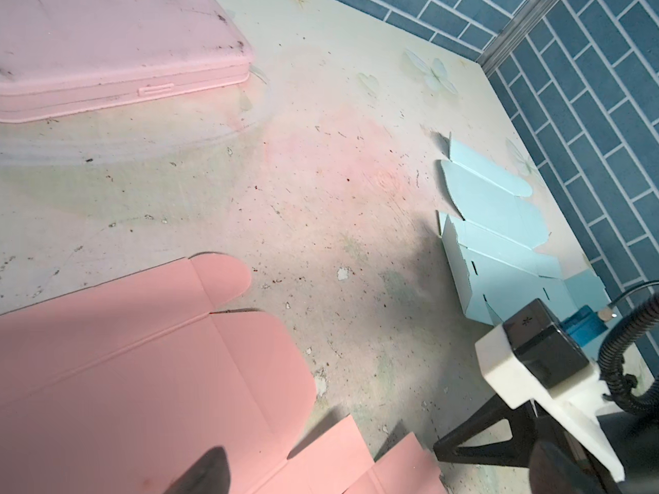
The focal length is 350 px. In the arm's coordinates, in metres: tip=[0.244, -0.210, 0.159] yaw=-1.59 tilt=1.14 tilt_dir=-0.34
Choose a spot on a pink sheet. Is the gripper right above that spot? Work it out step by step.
Pink sheet: pixel (84, 393)
Where the gripper would land: (224, 485)
Error right in the image ≈ -0.080 m
Error up in the image ≈ 0.037 m
Image right, in the arm's axes = (cos(yaw), sin(yaw)) = (cos(-1.59), sin(-1.59)) = (-0.019, -1.000)
Image up, in the arm's axes = (-sin(yaw), cos(yaw)) = (1.000, -0.019)
Move = error right × image right + error up × image up = -0.080 × (-0.019, -1.000) + 0.037 × (1.000, -0.019) = (0.039, 0.079) m
Target = tip + move = (0.244, -0.210) + (0.039, 0.079) = (0.283, -0.131) m
Length of the move = √(0.039² + 0.079²) = 0.088 m
Lined up (within 0.02 m)? 0.088 ≥ 0.02, so no
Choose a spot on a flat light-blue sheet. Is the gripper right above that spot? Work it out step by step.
Flat light-blue sheet: pixel (490, 234)
Where the gripper would land: (224, 485)
Error right in the image ≈ 0.287 m
Error up in the image ≈ 0.278 m
Image right, in the arm's axes = (cos(yaw), sin(yaw)) = (cos(-1.59), sin(-1.59)) = (-0.019, -1.000)
Image up, in the arm's axes = (-sin(yaw), cos(yaw)) = (1.000, -0.019)
Move = error right × image right + error up × image up = 0.287 × (-0.019, -1.000) + 0.278 × (1.000, -0.019) = (0.273, -0.292) m
Target = tip + move = (0.244, -0.210) + (0.273, -0.292) = (0.517, -0.502) m
Length of the move = √(0.273² + (-0.292)²) = 0.400 m
Lined up (within 0.02 m)? 0.400 ≥ 0.02, so no
